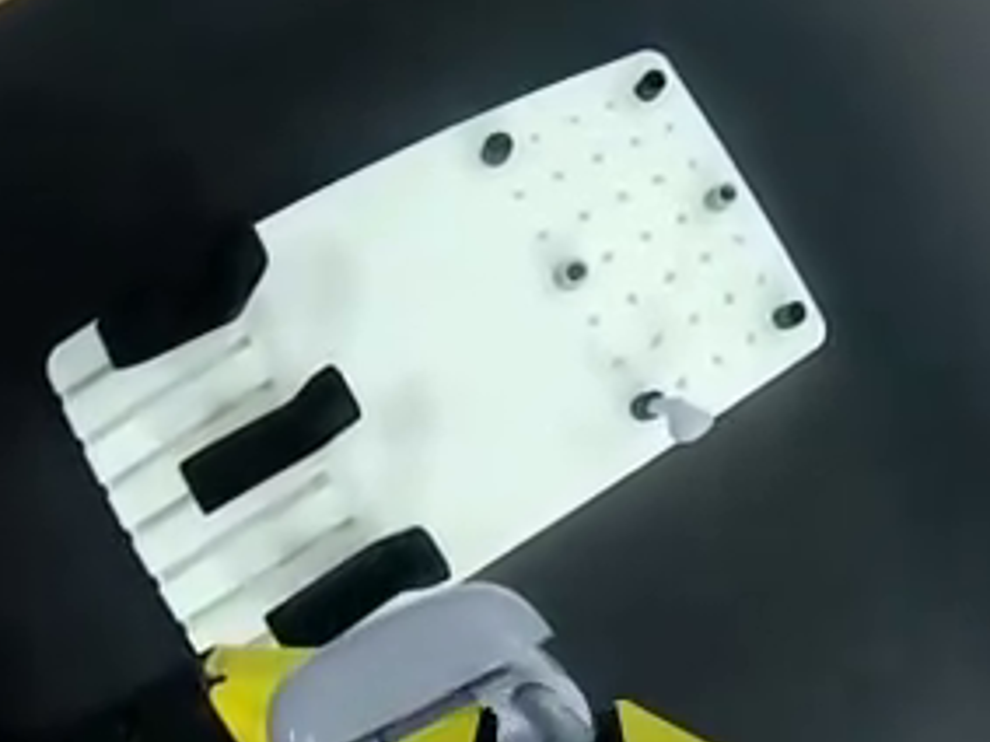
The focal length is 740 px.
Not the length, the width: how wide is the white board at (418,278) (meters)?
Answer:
0.158m
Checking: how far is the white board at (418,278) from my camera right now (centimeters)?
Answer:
27.4cm
